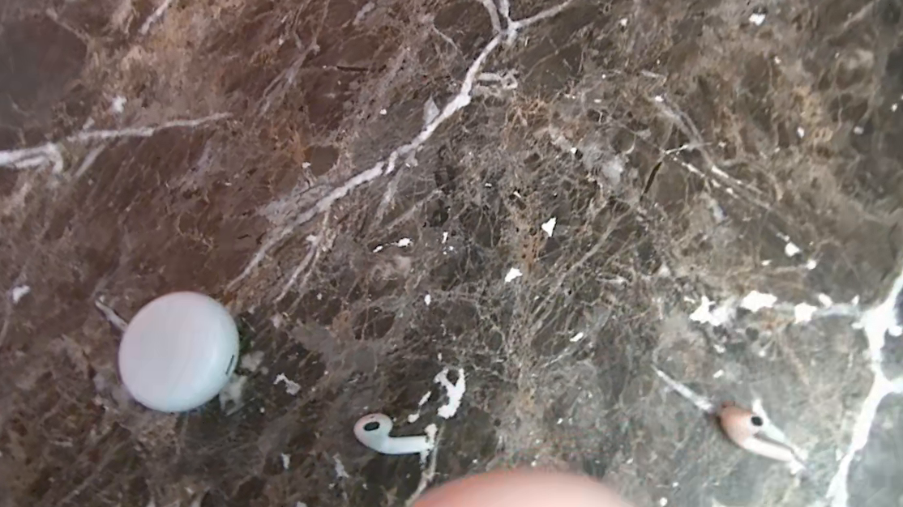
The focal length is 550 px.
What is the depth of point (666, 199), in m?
0.261
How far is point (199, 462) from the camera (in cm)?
24.5
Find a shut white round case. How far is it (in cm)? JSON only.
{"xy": [179, 351], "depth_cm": 23.7}
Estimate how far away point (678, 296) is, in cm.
25.0
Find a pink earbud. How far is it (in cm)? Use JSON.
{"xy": [751, 432], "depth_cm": 22.6}
